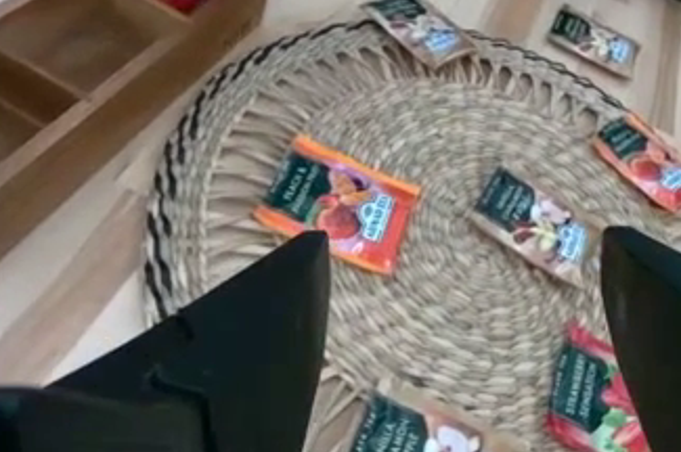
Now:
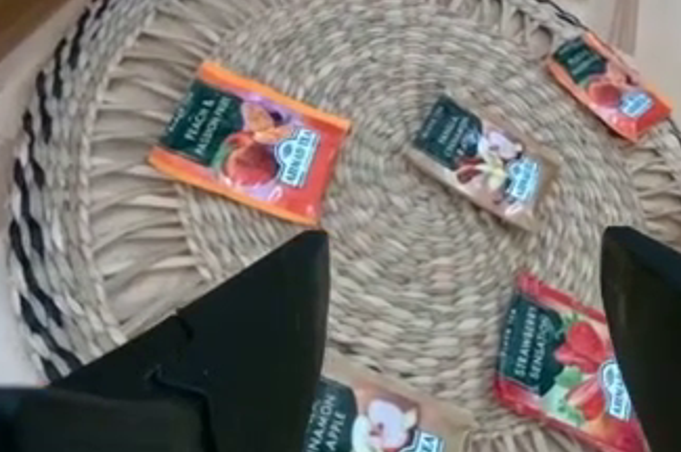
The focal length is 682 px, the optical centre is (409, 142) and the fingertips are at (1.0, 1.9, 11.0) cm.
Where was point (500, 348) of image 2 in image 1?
[552, 388]
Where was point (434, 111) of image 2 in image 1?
[493, 181]
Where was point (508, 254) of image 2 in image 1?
[558, 307]
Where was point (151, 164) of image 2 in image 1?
[256, 219]
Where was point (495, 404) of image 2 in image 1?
[549, 438]
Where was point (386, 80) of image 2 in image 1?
[450, 154]
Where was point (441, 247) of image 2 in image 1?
[499, 299]
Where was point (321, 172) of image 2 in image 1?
[396, 231]
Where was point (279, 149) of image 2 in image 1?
[361, 210]
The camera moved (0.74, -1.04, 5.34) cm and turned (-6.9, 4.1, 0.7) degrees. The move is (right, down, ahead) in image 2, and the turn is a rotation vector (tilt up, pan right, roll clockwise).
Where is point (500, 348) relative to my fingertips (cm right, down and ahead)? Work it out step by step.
In image 1: (552, 388)
Lens distortion: small
Without the rotation = (552, 388) rotated by (6.9, -4.1, -0.7) degrees = (500, 295)
Parallax in y = 295 − 348 = -53 px
Pixels from centre = 295 − 142 = 153 px
Depth = (focal length × move down − pixels from centre × move ahead) / parallax = (682 × (-1.04) − 153 × 5.34) / (-53) = (-709.28 − 817.02) / (-53) = -1526.3 / (-53) = 28.8 cm
Right of the camera = (x − centre x) × depth / focal length = (500 − 409) × 28.8 / 682 = 3.8 cm
Down from the camera = (y − centre y) × depth / focal length = (348 − 142) × 28.8 / 682 = 8.7 cm
Offset = (right, down, depth) − fingertips = (3.8, 8.7, 28.8) − (1.0, 1.9, 11.0) = (2.8, 6.8, 17.8) cm
Is that point where the fingertips would close? no
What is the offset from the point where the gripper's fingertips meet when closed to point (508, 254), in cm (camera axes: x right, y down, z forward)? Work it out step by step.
In image 1: (558, 307)
Lens distortion: small
Without the rotation = (558, 307) rotated by (6.9, -4.1, -0.7) degrees = (506, 219)
Parallax in y = 219 − 254 = -35 px
Pixels from centre = 219 − 142 = 77 px
Depth = (focal length × move down − pixels from centre × move ahead) / parallax = (682 × (-1.04) − 77 × 5.34) / (-35) = (-709.28 − 411.18) / (-35) = -1120.46 / (-35) = 32.0 cm
Right of the camera = (x − centre x) × depth / focal length = (508 − 409) × 32.0 / 682 = 4.6 cm
Down from the camera = (y − centre y) × depth / focal length = (254 − 142) × 32.0 / 682 = 5.3 cm
Offset = (right, down, depth) − fingertips = (4.6, 5.3, 32.0) − (1.0, 1.9, 11.0) = (3.6, 3.4, 21.0) cm
Is that point where the fingertips would close? no
